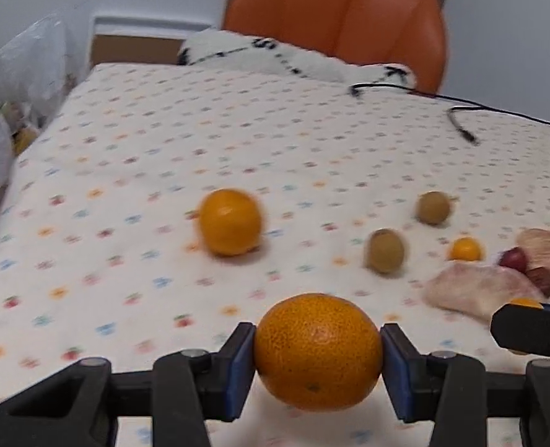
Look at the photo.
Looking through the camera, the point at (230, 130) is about 39.7 centimetres away.
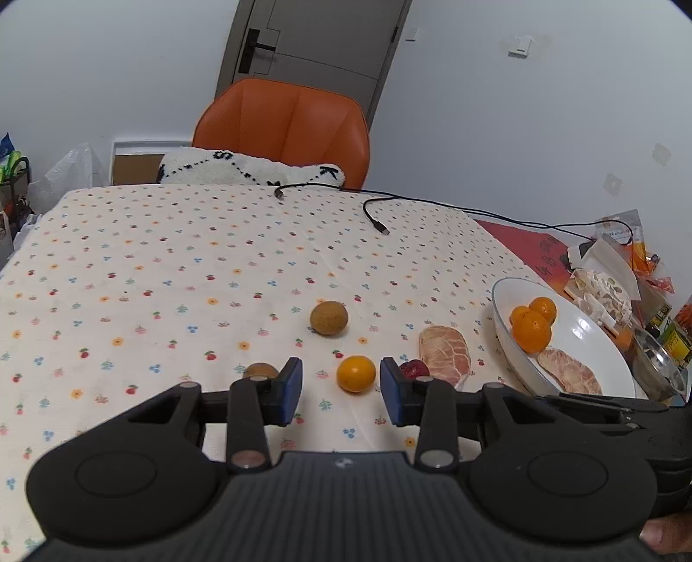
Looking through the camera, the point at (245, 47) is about 114.3 centimetres away.
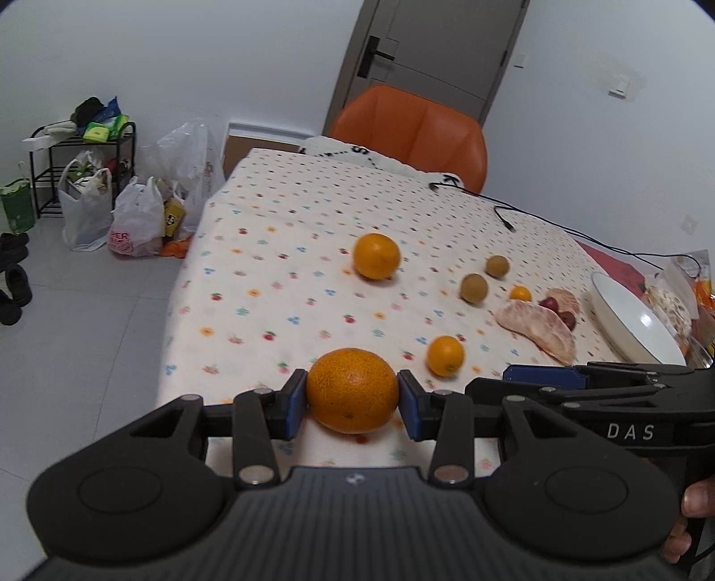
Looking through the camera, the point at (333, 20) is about 118.7 centimetres away.
